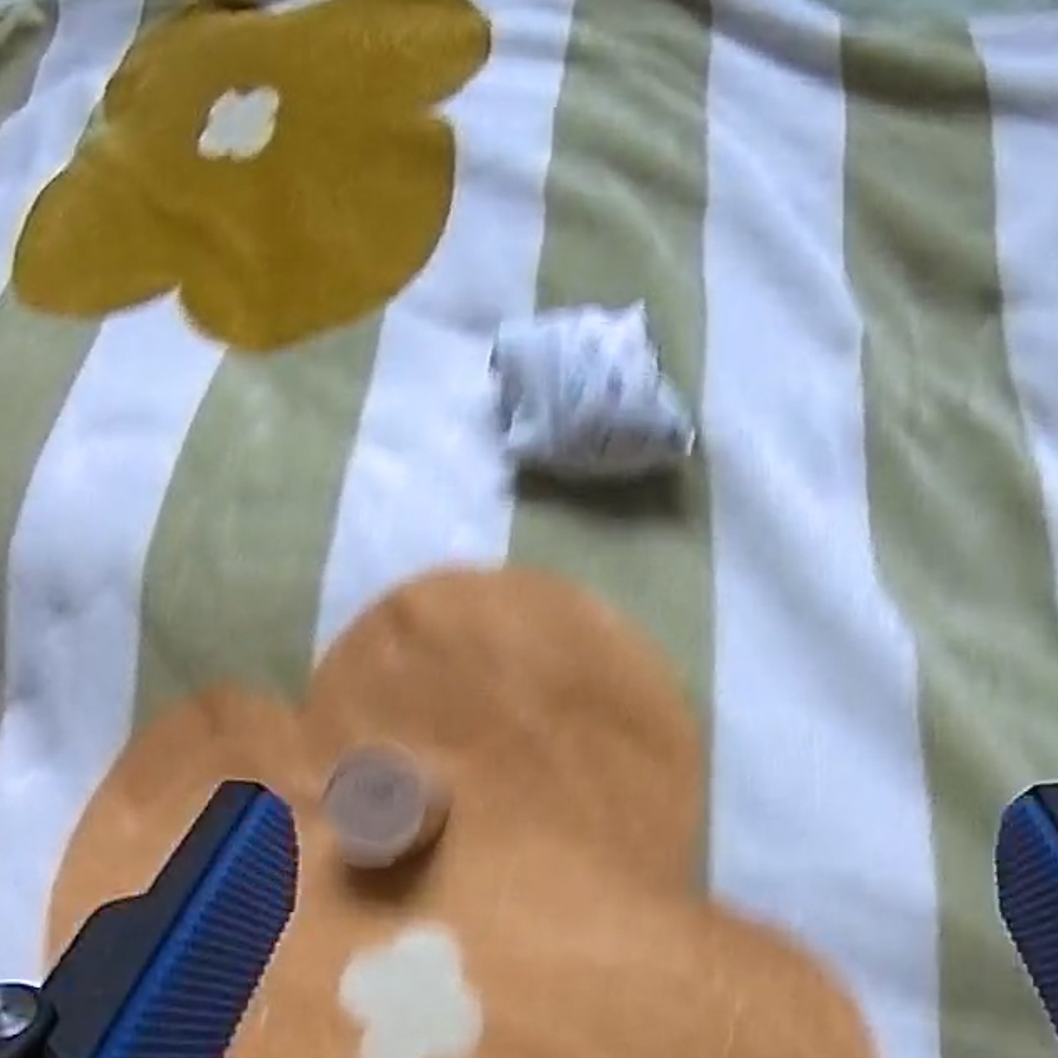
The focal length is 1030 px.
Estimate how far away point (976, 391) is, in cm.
40.1
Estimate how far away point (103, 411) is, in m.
0.39
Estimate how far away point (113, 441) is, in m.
0.38
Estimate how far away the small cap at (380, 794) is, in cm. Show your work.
Real size ≈ 3.8 cm
Endpoints: (361, 746), (408, 861)
Size in pixels = √((408 − 361)² + (861 − 746)²) = 124 px
Depth = focal length × real size ÷ size in pixels = 1030 × 3.8 ÷ 124 = 31.6 cm
